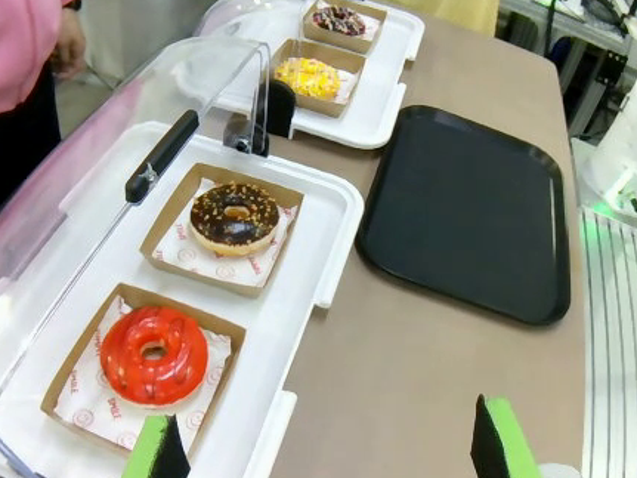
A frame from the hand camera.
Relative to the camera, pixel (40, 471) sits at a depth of 14 inches.
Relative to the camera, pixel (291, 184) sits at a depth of 25 inches.
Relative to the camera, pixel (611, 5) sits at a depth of 72 inches.
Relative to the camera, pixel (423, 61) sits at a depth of 36 inches.
